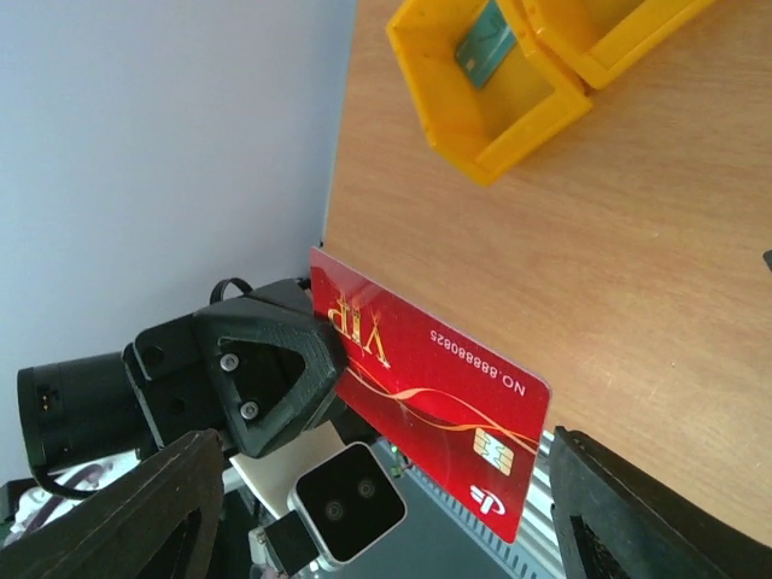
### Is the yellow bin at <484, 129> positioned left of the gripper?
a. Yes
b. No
b.

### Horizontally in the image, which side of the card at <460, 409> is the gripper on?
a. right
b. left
b.

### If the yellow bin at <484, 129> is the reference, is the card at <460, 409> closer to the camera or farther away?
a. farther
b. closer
b.

